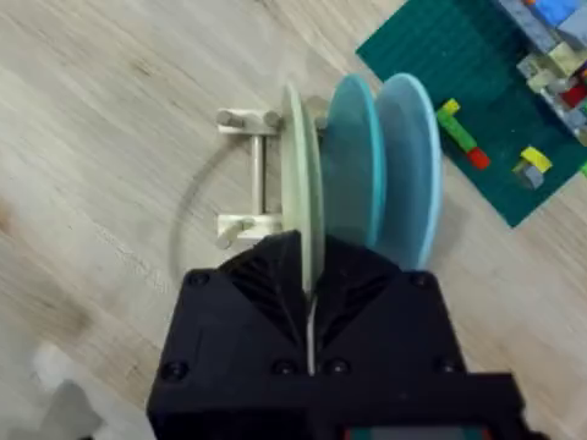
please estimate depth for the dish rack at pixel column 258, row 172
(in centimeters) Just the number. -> 29.5
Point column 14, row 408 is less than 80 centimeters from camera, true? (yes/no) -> yes
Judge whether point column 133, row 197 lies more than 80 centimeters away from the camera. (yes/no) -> no
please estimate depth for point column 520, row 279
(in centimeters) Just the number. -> 31.0
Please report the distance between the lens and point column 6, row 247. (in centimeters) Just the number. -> 31.3
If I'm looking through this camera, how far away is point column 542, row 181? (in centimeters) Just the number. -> 28.1
